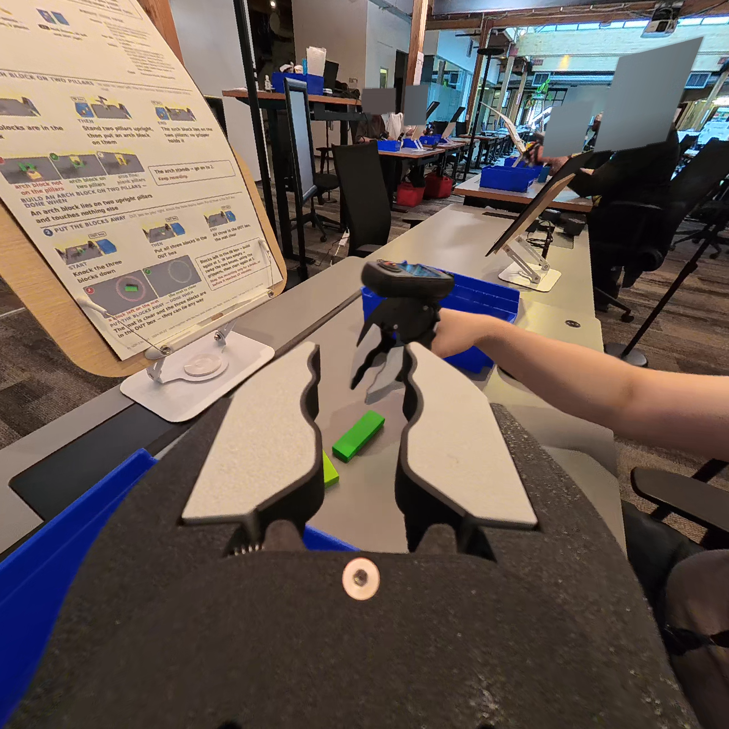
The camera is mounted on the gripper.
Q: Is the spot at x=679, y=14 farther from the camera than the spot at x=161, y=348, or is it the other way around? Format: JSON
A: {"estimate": "spot at x=679, y=14"}
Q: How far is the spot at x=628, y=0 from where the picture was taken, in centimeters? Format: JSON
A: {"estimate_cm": 390}
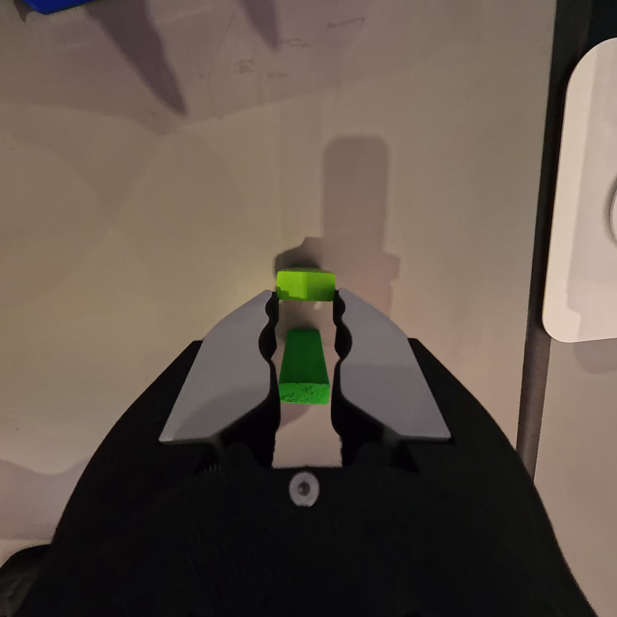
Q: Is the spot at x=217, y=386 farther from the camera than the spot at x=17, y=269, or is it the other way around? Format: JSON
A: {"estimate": "spot at x=17, y=269"}
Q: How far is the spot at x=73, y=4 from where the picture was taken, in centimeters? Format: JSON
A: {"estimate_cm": 17}
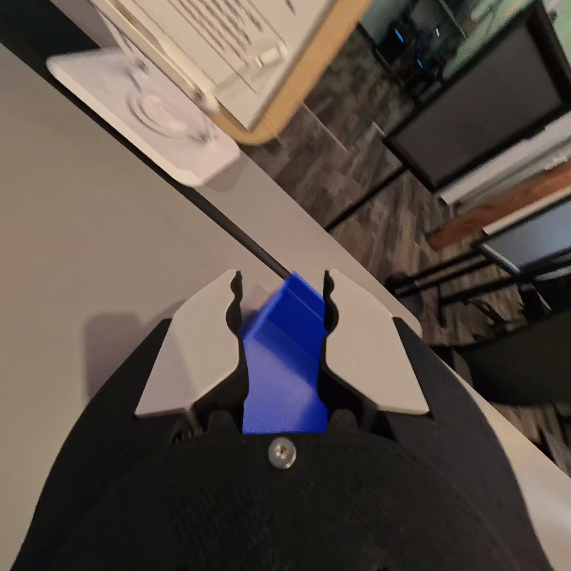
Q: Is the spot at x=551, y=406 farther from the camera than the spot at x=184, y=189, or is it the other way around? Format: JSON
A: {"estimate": "spot at x=551, y=406"}
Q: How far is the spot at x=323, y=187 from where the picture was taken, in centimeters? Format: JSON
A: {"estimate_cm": 194}
